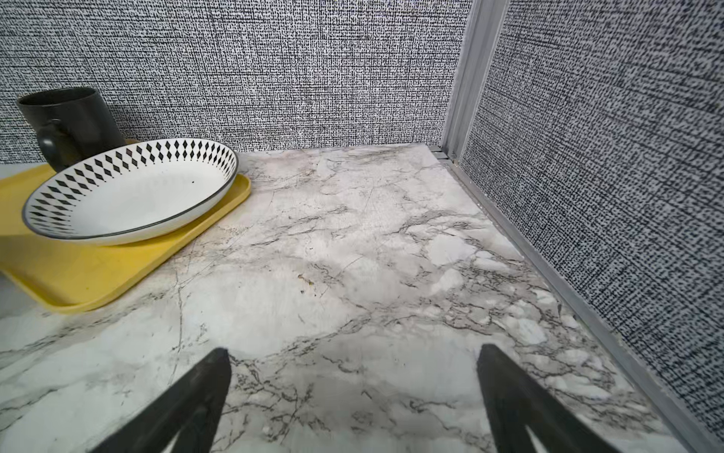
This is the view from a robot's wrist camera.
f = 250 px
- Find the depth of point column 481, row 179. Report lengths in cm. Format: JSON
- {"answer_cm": 44.9}
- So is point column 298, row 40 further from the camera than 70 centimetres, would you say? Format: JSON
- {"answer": false}
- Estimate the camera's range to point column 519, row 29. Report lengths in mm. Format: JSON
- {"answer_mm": 364}
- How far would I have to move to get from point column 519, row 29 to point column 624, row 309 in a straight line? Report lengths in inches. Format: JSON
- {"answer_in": 14.1}
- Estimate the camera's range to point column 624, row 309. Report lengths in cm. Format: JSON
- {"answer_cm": 25.7}
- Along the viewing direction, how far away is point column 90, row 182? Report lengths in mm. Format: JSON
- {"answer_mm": 313}
